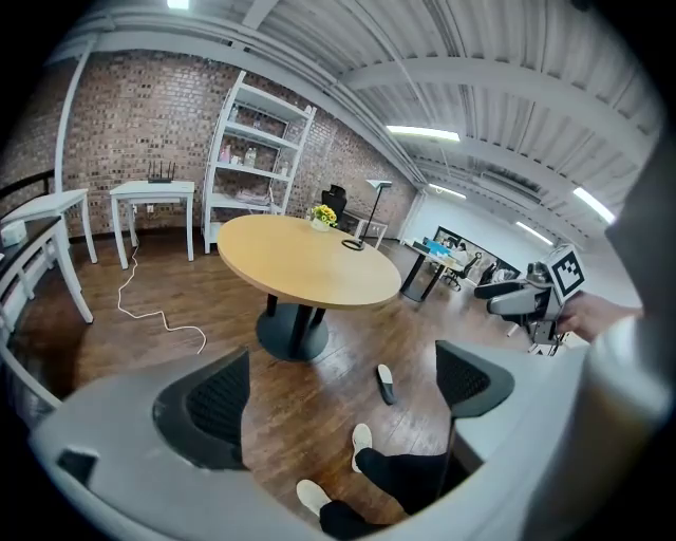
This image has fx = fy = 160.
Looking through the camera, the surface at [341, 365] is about 1089 millimeters away.
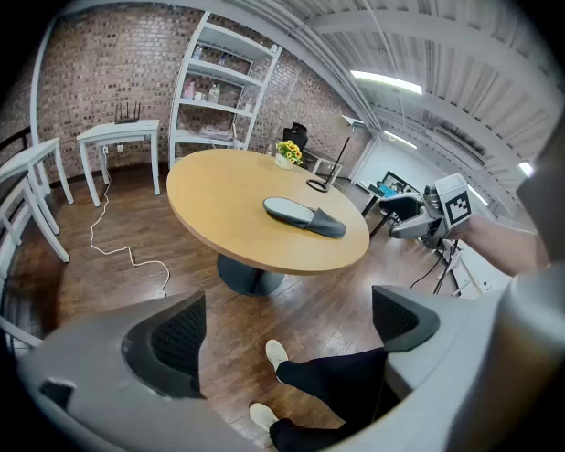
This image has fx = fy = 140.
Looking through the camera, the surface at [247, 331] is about 749 millimeters away.
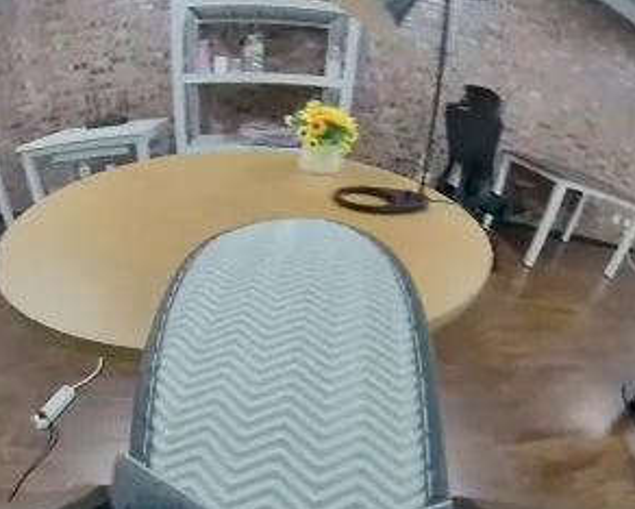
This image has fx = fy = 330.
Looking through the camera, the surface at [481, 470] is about 930 millimeters away.
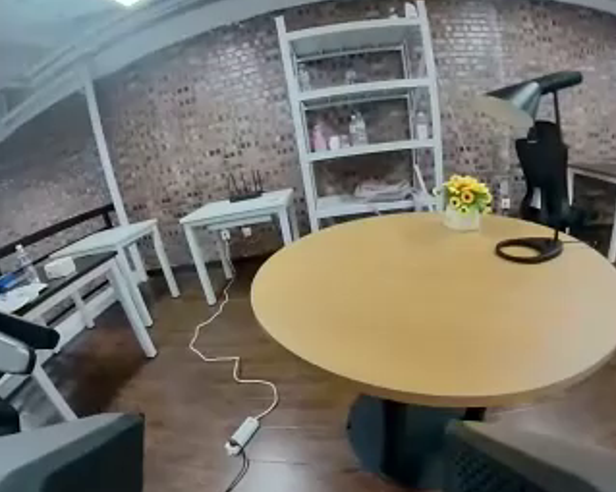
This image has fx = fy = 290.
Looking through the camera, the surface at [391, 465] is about 824 millimeters away.
